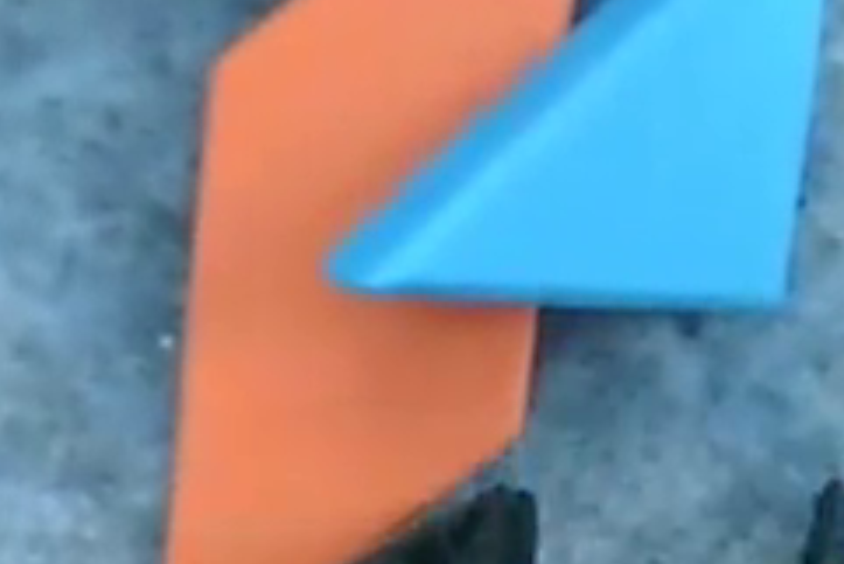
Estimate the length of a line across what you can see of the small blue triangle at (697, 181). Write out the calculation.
True size: about 2.4 cm
Opposite edges: (564, 38), (790, 282)
Apparent size = sqrt((790 - 564)^2 + (282 - 38)^2) = 333 px
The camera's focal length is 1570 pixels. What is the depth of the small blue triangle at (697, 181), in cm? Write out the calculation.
Distance = focal length * true size / apparent size = 1570 * 2.4 / 333 = 11.3 cm
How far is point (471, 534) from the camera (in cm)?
11.4
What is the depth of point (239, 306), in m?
0.11
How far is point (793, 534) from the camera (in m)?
0.13
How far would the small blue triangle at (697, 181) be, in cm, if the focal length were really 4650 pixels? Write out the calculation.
Distance = focal length * true size / apparent size = 4650 * 2.4 / 333 = 33.5 cm
